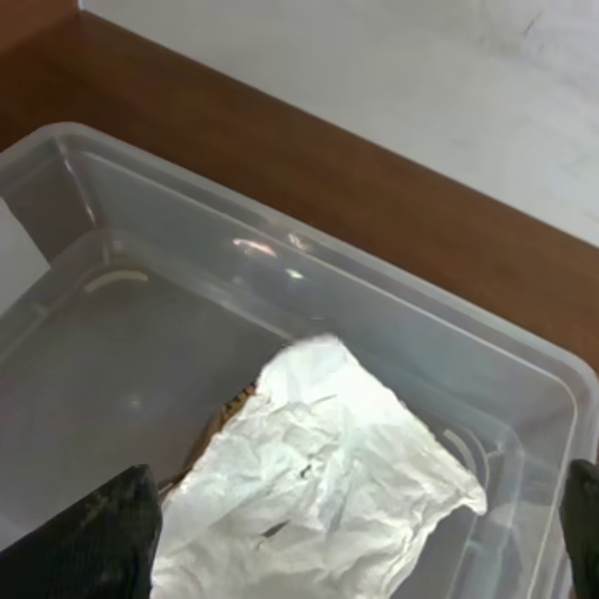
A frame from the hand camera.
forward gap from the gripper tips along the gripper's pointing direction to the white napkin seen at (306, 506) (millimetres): 137
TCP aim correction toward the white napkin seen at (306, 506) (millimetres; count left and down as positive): (+31, +150)
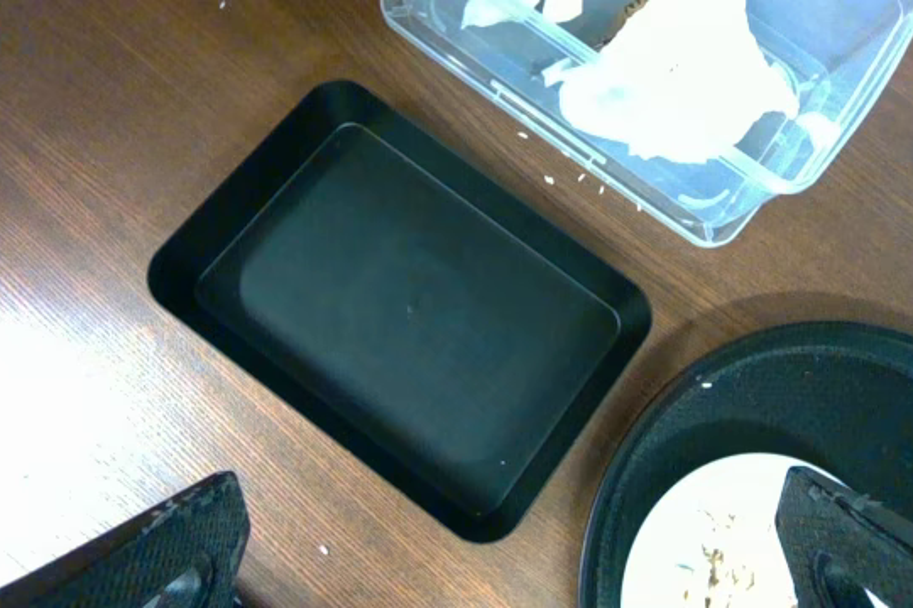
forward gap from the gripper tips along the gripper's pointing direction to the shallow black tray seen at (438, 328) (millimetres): 258
